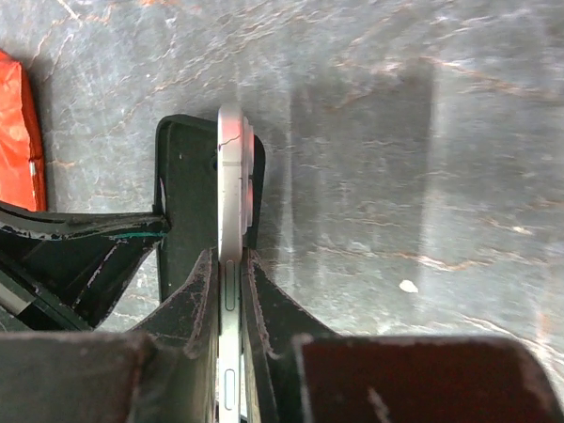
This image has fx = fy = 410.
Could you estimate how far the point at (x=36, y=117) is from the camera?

33.6 cm from the camera.

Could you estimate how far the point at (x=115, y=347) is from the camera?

3.3 cm from the camera.

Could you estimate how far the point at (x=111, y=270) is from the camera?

23.2 cm from the camera.

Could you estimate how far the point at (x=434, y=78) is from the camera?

16.9 cm from the camera.

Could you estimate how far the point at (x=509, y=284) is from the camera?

17.9 cm from the camera.

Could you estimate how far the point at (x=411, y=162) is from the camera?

18.4 cm from the camera.

